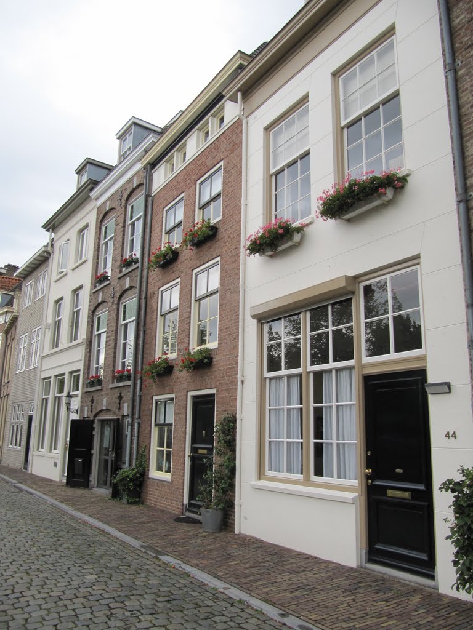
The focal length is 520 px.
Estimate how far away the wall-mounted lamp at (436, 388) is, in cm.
586.7
